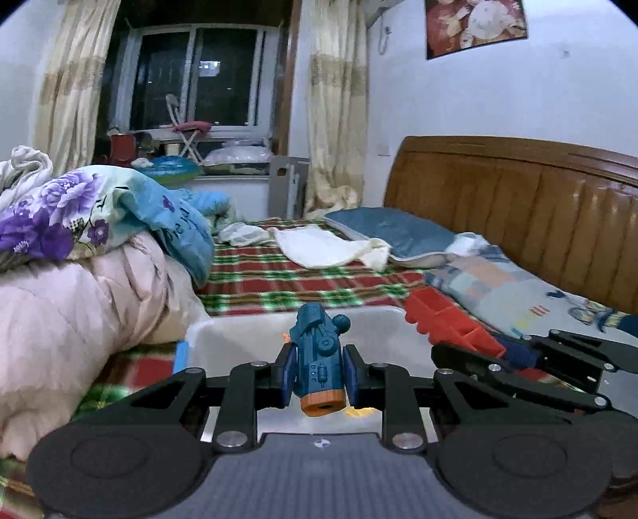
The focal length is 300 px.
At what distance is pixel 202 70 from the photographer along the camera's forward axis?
78.72 inches

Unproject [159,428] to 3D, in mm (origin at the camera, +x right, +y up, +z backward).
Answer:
(-40, -36, -60)

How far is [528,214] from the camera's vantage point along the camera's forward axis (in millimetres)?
837

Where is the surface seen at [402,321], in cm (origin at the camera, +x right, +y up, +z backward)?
(10.6, -4.7, -36.6)

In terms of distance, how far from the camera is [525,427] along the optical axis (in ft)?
0.172

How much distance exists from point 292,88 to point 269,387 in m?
2.223

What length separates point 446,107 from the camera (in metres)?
1.239

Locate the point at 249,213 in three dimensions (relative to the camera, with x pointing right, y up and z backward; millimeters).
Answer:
(-504, 511, -2095)

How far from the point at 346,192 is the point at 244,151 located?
89.9cm

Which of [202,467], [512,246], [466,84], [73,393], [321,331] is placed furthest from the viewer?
[466,84]

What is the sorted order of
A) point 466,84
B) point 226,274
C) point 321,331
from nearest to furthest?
point 321,331 → point 226,274 → point 466,84

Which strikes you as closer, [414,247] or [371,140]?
[414,247]

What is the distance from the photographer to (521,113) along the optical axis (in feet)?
2.753

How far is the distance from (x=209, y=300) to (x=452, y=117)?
4.549ft

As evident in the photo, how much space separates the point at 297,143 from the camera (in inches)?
76.83

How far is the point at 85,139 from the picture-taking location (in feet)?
4.241

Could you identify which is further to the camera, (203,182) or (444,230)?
(203,182)

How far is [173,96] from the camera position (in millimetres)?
1942

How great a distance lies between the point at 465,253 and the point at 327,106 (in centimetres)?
147.1

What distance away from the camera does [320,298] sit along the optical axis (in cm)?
71.7

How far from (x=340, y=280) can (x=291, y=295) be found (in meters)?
0.172

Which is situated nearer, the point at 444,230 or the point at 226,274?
the point at 226,274

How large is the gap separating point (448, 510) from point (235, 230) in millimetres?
1199
